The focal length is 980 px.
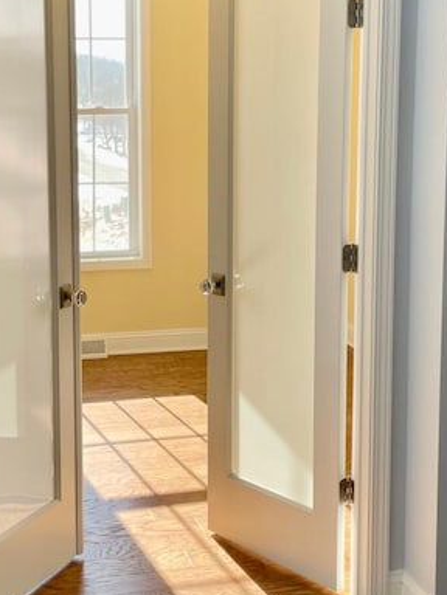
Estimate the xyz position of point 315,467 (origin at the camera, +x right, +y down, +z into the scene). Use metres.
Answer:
(0.30, 0.56, 3.35)

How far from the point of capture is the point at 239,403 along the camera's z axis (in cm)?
360

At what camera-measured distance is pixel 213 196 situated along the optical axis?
3.53 m

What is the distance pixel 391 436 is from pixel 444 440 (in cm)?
21

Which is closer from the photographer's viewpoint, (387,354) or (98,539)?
(387,354)

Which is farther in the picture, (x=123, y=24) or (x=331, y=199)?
(x=123, y=24)

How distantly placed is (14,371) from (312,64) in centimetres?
136

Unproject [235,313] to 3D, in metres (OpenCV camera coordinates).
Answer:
(0.04, 0.06, 3.55)

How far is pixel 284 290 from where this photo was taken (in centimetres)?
336

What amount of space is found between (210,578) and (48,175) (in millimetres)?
1484

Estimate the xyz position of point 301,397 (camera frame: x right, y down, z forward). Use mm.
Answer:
(261, 333, 3375)

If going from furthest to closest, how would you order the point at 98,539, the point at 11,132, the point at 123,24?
the point at 123,24, the point at 98,539, the point at 11,132

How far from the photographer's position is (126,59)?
239 inches

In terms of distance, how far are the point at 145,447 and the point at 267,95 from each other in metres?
2.06

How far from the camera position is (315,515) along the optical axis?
3383mm

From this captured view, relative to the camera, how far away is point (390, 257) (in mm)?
3020

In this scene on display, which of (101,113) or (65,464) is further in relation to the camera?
(101,113)

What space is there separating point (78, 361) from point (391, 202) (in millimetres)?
1227

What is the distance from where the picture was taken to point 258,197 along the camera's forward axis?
3381mm

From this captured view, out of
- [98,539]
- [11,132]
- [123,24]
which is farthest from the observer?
[123,24]

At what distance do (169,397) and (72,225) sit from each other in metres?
2.30

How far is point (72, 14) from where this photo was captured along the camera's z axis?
322 centimetres

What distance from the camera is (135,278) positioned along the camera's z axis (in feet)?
20.7
